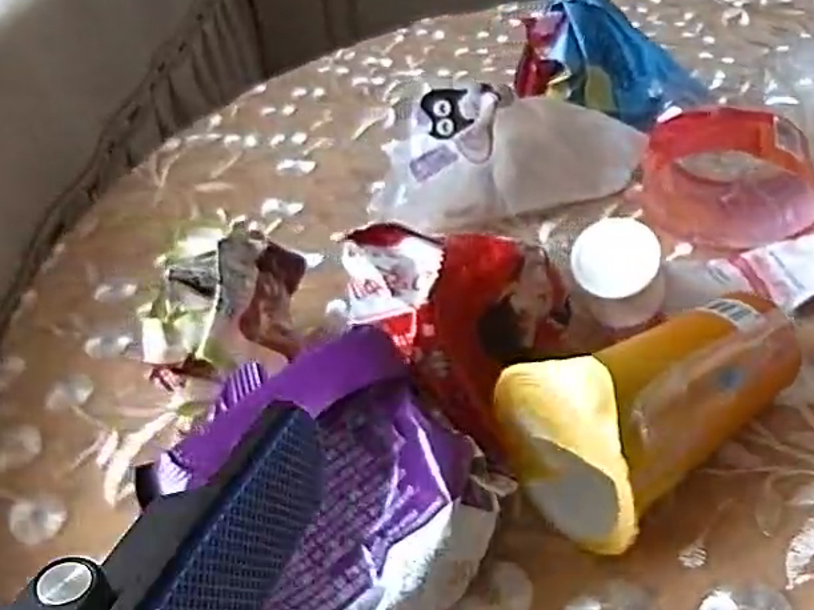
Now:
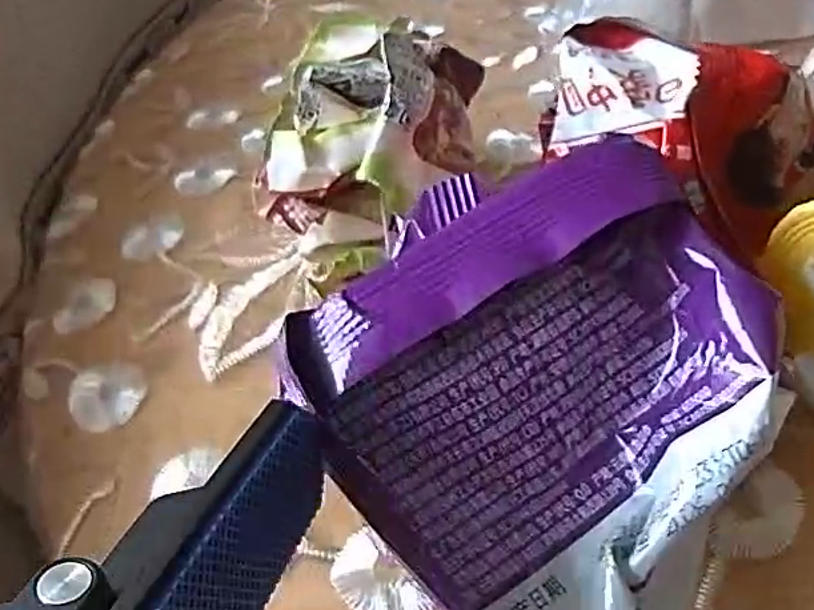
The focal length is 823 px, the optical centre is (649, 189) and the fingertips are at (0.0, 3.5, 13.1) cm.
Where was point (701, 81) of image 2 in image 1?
[442, 273]
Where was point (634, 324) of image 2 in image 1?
[367, 466]
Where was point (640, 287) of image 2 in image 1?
[371, 440]
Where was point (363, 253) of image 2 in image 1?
[212, 410]
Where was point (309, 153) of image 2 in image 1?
[169, 335]
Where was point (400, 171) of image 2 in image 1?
[229, 350]
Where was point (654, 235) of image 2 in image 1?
[379, 403]
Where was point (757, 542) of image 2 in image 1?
out of view
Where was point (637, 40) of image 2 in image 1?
[403, 238]
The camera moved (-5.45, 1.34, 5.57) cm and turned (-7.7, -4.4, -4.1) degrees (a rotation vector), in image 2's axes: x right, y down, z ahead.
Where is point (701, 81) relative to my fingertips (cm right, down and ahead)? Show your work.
Same point in image 1: (442, 273)
Lens distortion: small
Without the rotation = (442, 273) rotated by (7.7, 4.4, 4.1) degrees = (507, 149)
Shift in x = 507 - 701 = -194 px
Pixels from centre = 507 - 649 = -142 px
Depth = (focal length × move right - pixels from centre × move ahead) / shift = (823 × (-5.45) - (-142) × 5.57) / (-194) = (-4485.35 - (-790.94)) / (-194) = -3694.41 / (-194) = 19.0 cm
Right of the camera = (x - centre x) × depth / focal length = (701 - 649) × 19.0 / 823 = 1.2 cm
Down from the camera = (y - centre y) × depth / focal length = (81 - 189) × 19.0 / 823 = -2.5 cm
From the fingertips = (right, down, depth) - fingertips = (1.2, -2.5, 19.0) - (0.0, 3.5, 13.1) = (1.2, -6.0, 5.9) cm
Between the fingers? no
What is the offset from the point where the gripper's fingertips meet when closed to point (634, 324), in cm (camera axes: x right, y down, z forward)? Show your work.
Same point in image 1: (367, 466)
Lens distortion: too large to triangulate
Estimated depth ≈ 13.7 cm
Right of the camera = (x - centre x) × depth / focal length = (634 - 649) × 13.7 / 823 = -0.2 cm
Down from the camera = (y - centre y) × depth / focal length = (324 - 189) × 13.7 / 823 = 2.2 cm
From the fingertips = (right, down, depth) - fingertips = (-0.2, 2.2, 13.7) - (0.0, 3.5, 13.1) = (-0.2, -1.3, 0.6) cm
Between the fingers? maybe
